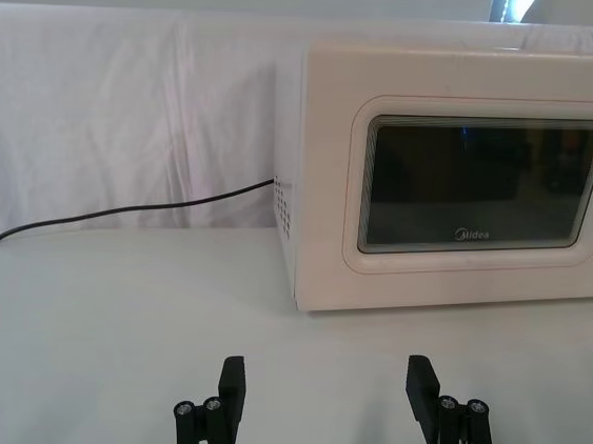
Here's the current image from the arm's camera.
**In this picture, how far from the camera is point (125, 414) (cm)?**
About 30.6 cm from the camera.

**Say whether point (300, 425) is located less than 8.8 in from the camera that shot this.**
No

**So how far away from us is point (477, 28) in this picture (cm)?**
Maybe 63.4 cm.

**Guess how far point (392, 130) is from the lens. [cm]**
That's 34.2 cm.

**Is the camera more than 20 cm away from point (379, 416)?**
Yes

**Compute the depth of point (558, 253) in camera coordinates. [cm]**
Close to 41.2 cm.

